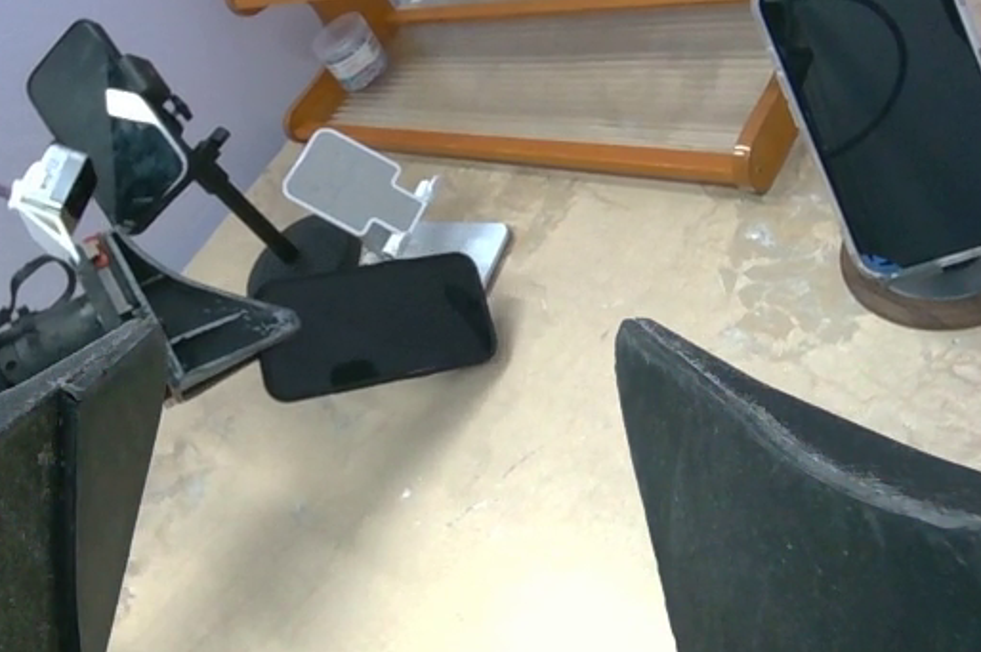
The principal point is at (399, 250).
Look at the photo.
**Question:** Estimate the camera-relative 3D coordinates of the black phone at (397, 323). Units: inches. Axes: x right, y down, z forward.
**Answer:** 0.0, 1.8, 20.5

